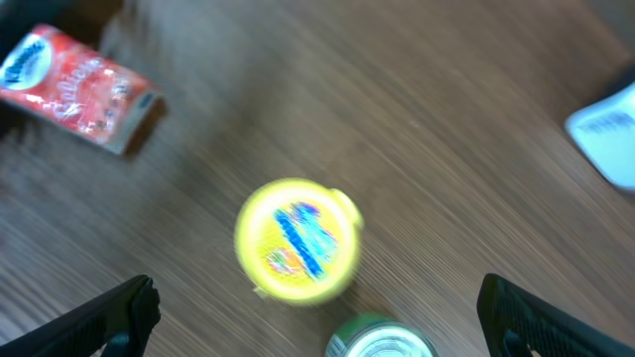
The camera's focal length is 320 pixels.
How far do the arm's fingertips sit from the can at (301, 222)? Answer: 2.0 inches
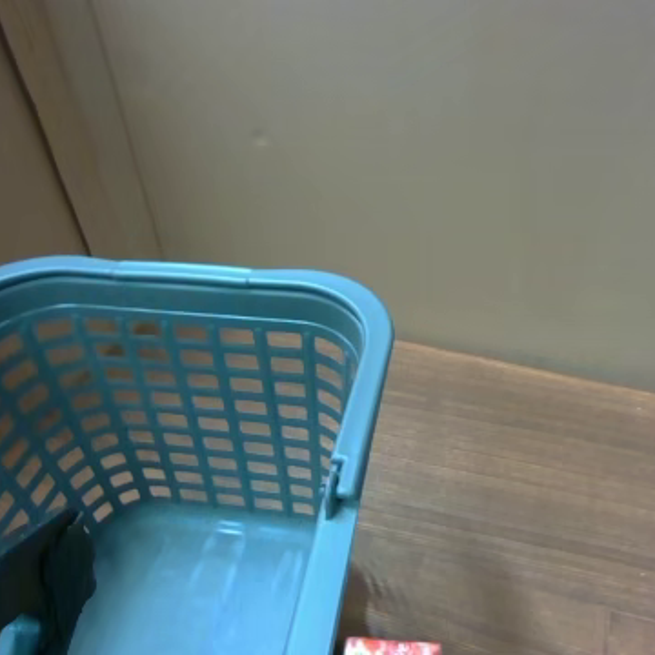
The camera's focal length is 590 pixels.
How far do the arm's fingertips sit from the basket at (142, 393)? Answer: 16.3 inches
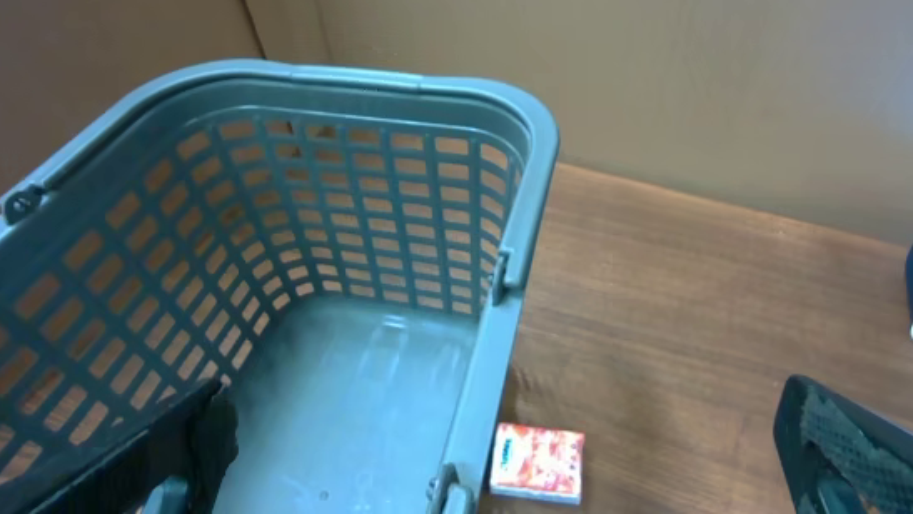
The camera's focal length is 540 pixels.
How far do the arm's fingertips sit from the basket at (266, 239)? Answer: 17.6 inches
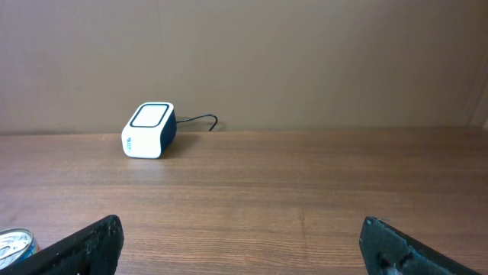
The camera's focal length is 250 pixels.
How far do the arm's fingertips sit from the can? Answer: 13.3 inches
